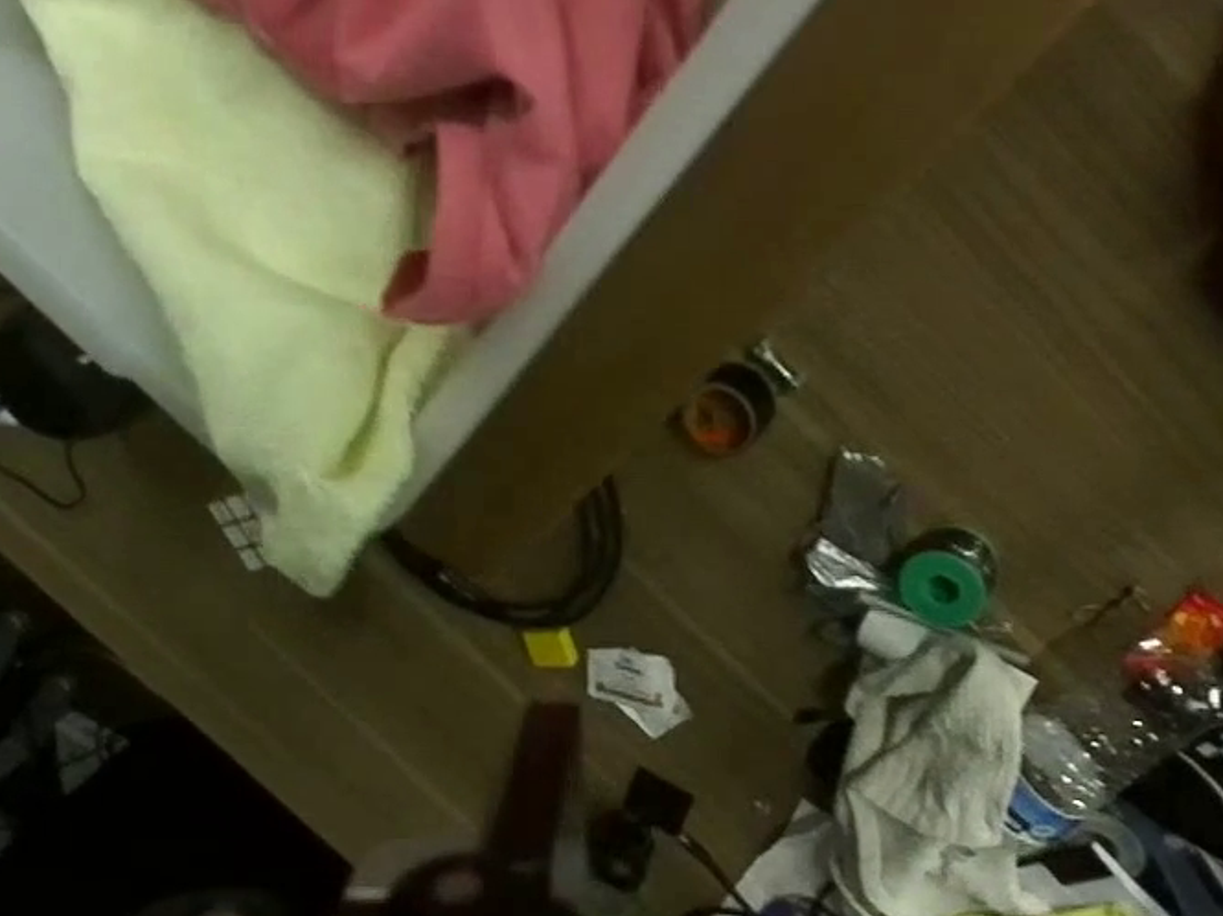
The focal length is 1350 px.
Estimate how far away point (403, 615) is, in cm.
99.7
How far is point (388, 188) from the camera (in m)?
0.42
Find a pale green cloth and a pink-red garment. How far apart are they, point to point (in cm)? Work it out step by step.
Pale green cloth: pixel (260, 203), depth ≈ 42.5 cm
Pink-red garment: pixel (480, 13), depth ≈ 31.2 cm
Gap across the image ≈ 8.8 cm
Depth gap = 42.5 − 31.2 = 11.3 cm
Total distance = √(gap across the image² + depth gap²) = √(8.8² + 11.3²) = 14.3 cm
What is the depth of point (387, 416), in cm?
38.5
